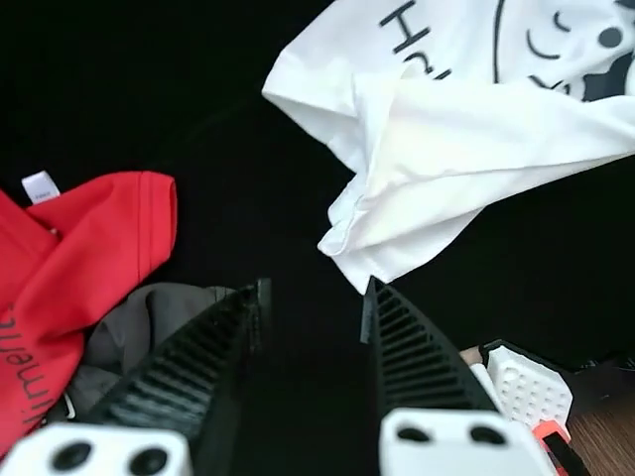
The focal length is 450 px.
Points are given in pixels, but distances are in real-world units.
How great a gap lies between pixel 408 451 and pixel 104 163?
0.855 feet

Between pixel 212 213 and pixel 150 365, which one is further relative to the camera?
pixel 212 213

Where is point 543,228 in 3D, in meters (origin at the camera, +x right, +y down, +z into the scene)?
(0.120, -0.003, 0.237)

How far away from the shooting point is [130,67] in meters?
0.258

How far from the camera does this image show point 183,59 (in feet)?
0.828

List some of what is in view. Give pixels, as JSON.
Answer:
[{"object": "rumpled red shirt", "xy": [80, 248]}, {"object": "grey shirt", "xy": [139, 331]}]

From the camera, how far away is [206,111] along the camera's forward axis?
0.844ft

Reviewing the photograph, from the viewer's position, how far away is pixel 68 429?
7.4cm

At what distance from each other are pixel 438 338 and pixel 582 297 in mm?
180

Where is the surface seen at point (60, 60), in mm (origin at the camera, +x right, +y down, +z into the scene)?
(-151, -102, 265)

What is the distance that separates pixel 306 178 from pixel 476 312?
12.3cm

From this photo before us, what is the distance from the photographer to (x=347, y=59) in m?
0.233

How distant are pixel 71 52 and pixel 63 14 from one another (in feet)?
0.070

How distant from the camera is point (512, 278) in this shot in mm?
245

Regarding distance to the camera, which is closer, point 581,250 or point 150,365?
point 150,365

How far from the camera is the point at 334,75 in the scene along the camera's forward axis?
235 mm

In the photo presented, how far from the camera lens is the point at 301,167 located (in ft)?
0.833
